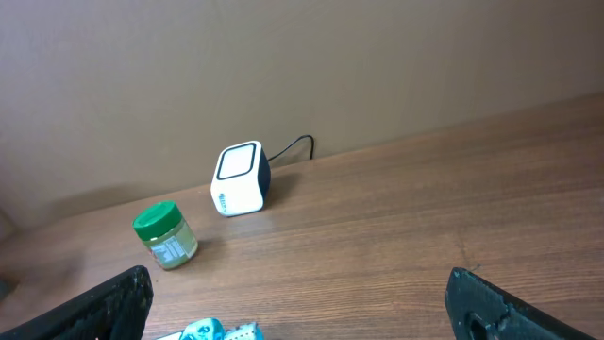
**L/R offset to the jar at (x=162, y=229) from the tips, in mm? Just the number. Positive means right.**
-193

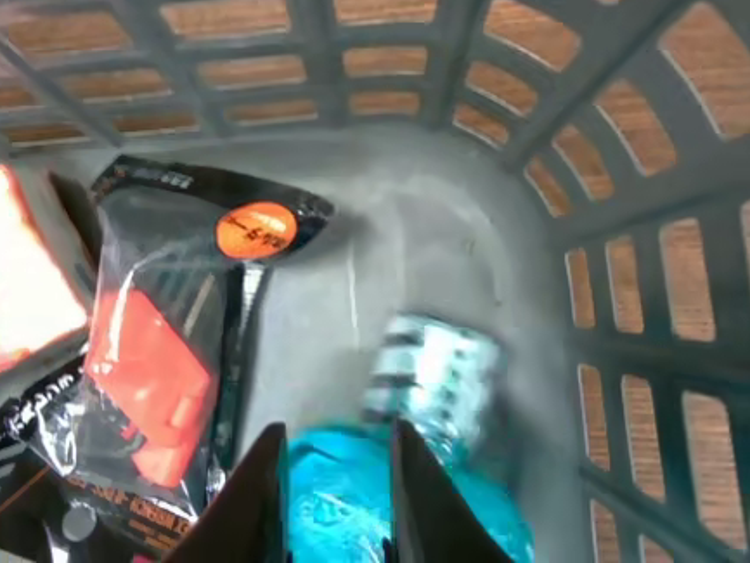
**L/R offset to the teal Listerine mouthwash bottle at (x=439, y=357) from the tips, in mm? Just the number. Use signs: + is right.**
+29

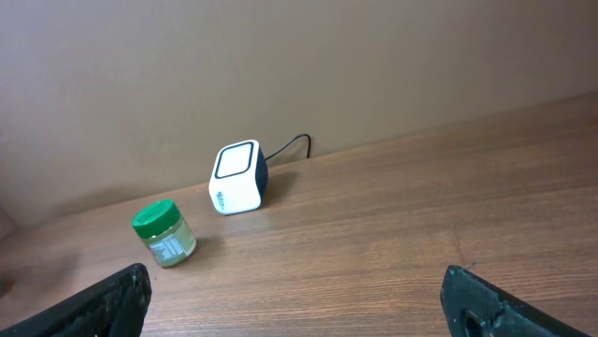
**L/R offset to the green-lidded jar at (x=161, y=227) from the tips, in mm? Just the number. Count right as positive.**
-193

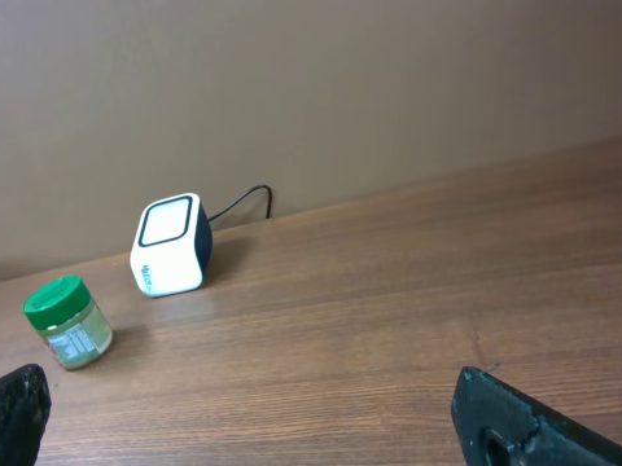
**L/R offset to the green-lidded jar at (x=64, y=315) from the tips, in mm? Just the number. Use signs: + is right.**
-193

